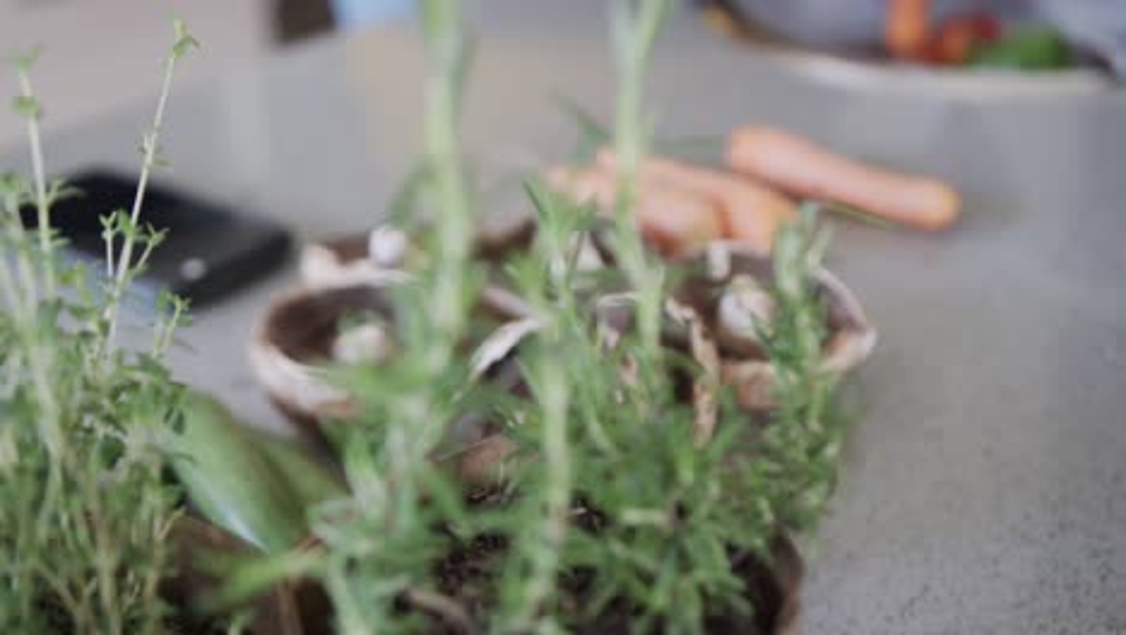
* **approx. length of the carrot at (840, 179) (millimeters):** 128
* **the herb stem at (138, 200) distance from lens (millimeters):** 650
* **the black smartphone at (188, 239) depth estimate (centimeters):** 98.3
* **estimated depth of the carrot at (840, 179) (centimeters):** 105.9
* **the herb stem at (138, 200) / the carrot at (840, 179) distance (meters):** 0.502
